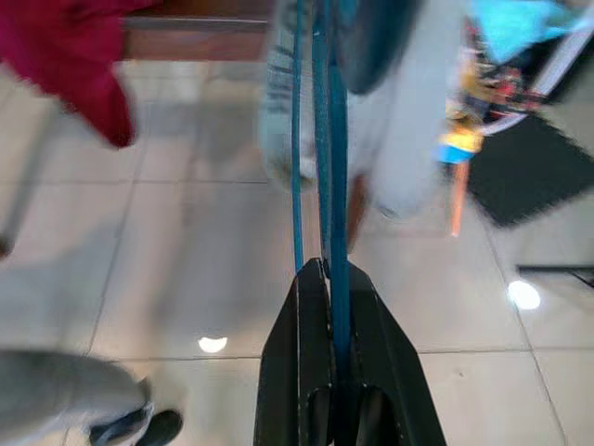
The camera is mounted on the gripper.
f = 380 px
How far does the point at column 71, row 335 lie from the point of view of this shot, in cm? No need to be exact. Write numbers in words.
eighty-eight centimetres
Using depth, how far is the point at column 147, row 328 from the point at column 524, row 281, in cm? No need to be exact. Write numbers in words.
ninety-six centimetres
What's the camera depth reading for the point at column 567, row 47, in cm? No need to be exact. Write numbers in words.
sixty-six centimetres
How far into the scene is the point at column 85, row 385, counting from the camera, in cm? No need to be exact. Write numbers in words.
forty-six centimetres
